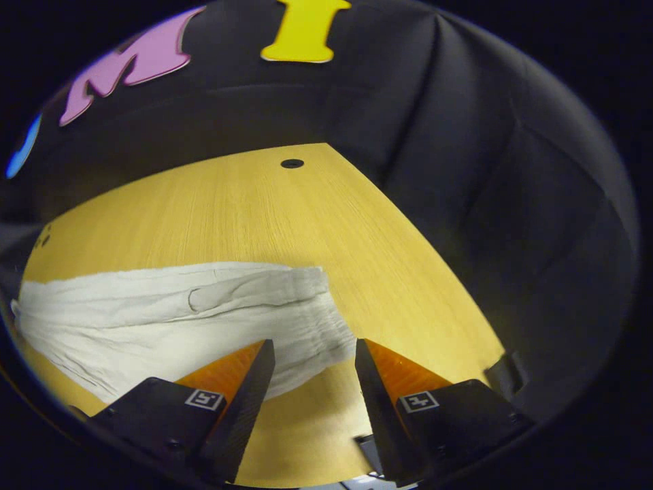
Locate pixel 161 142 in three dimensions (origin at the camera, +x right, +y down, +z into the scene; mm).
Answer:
(-415, -303, 377)

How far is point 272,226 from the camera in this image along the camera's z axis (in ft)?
1.107

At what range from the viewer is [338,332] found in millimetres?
208

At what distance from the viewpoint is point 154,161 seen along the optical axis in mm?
414

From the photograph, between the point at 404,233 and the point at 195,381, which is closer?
the point at 195,381

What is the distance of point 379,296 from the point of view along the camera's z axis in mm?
260

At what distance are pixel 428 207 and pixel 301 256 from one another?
46.6cm

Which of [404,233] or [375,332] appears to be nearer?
[375,332]

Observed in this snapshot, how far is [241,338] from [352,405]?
0.134m

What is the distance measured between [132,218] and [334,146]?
0.597m

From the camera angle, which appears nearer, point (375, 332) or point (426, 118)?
point (375, 332)

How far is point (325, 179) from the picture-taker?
1.493 feet

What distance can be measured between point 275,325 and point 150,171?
599 mm

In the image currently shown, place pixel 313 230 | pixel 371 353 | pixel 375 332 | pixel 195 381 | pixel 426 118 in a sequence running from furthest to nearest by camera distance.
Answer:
1. pixel 426 118
2. pixel 313 230
3. pixel 375 332
4. pixel 371 353
5. pixel 195 381

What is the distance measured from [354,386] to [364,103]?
0.689 m

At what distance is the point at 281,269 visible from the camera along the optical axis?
0.853 ft

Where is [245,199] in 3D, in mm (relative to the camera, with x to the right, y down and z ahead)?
(-152, -98, 384)

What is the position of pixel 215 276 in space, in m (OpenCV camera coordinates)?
(-0.140, 0.045, 0.250)

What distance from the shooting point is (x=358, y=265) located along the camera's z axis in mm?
295

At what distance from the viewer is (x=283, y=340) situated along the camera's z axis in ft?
0.633

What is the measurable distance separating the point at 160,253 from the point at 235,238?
13.8cm

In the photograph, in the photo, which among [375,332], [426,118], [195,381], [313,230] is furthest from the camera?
[426,118]

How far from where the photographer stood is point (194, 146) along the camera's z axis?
0.441 meters
